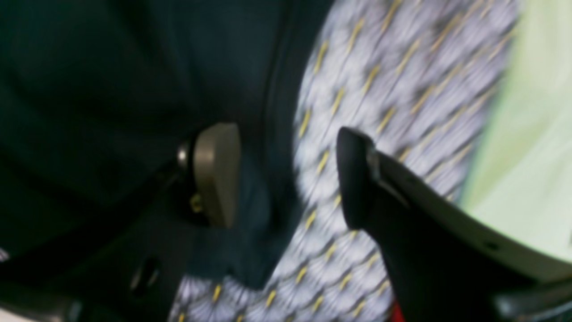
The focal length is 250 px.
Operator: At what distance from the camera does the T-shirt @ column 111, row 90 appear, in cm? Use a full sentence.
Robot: The camera is separated from the T-shirt @ column 111, row 90 by 13 centimetres.
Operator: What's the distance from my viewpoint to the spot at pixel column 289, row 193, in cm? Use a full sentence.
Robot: The distance from the camera to the spot at pixel column 289, row 193 is 17 centimetres.
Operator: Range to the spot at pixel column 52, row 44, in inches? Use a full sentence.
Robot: The estimated depth of the spot at pixel column 52, row 44 from the camera is 5 inches.
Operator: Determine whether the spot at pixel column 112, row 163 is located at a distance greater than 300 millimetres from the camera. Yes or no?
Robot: No.
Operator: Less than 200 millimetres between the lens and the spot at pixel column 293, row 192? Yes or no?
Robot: Yes.
